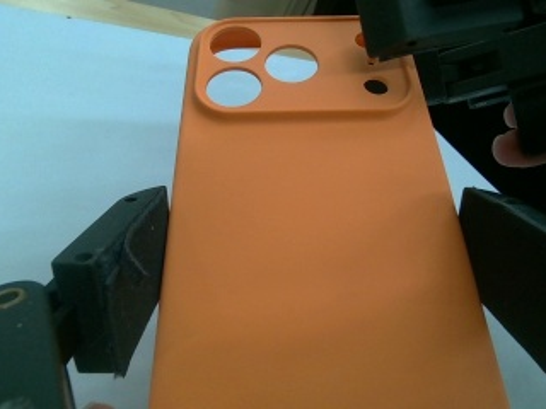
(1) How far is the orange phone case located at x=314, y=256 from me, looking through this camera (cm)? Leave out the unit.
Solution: 9.1
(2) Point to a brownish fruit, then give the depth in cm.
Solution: No brownish fruit in view
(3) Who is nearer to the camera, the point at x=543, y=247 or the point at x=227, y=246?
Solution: point at x=543, y=247
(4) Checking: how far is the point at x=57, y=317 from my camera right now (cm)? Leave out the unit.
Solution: 6.3
